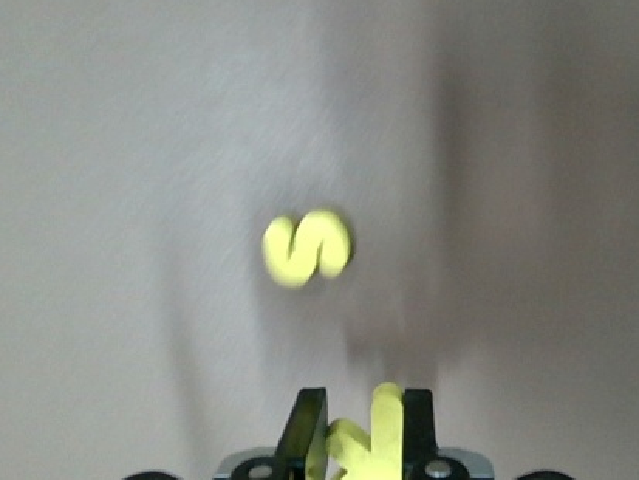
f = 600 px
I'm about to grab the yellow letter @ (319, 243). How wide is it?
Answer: About 1.7 cm across.
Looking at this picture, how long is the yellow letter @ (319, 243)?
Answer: That's around 2.6 cm.
